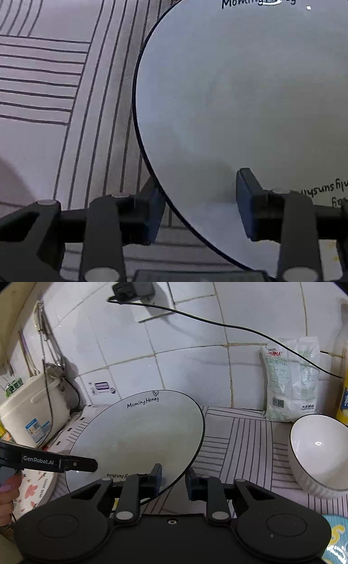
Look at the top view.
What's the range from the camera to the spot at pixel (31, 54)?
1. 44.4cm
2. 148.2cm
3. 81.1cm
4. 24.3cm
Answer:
4
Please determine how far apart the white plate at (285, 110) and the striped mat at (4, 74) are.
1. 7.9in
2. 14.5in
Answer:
1
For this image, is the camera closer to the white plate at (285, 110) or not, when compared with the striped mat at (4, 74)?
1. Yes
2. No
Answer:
1
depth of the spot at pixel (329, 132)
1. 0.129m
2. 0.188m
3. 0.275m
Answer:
2
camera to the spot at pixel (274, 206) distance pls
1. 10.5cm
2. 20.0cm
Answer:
1
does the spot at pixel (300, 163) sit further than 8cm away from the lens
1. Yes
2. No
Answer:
1
